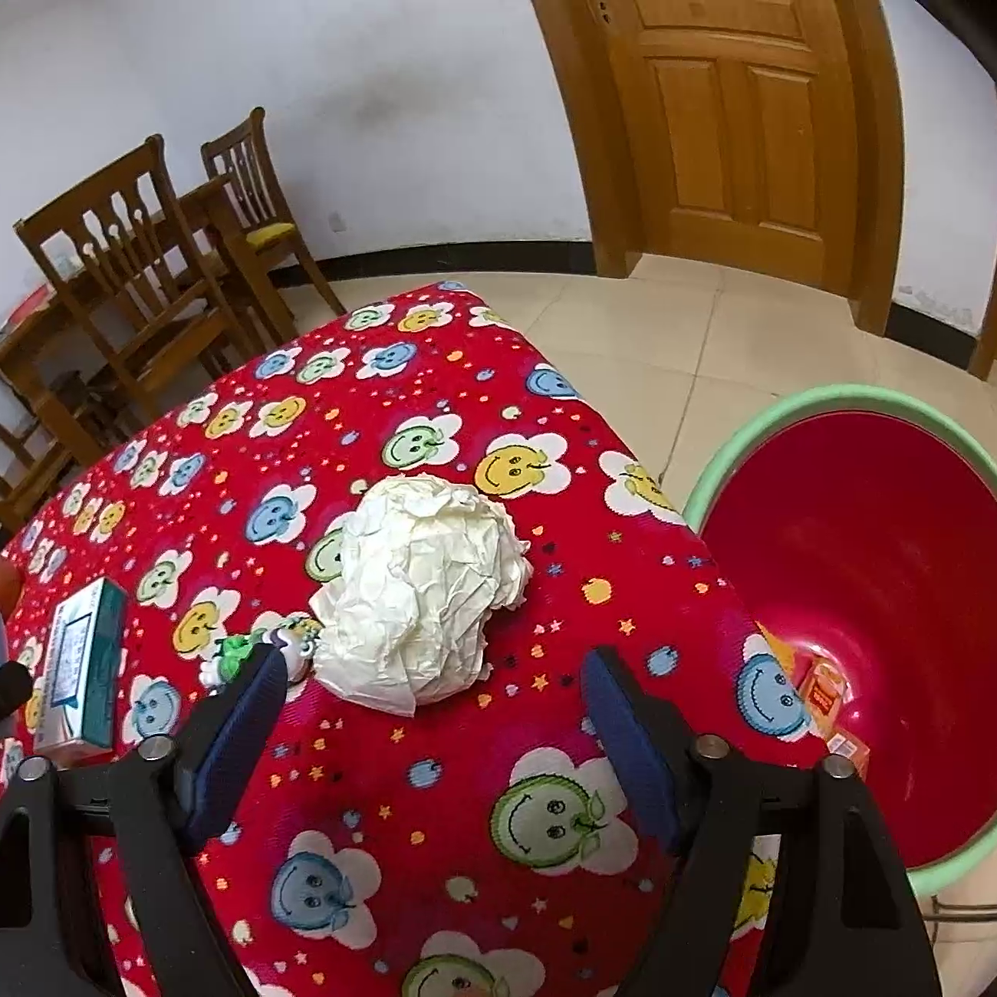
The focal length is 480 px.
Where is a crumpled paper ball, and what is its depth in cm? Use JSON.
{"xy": [423, 591], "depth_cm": 11.1}
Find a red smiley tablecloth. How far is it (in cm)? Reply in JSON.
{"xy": [450, 806], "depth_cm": 11.3}
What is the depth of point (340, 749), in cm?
13.3
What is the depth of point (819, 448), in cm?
19.5
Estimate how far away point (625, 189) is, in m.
1.152
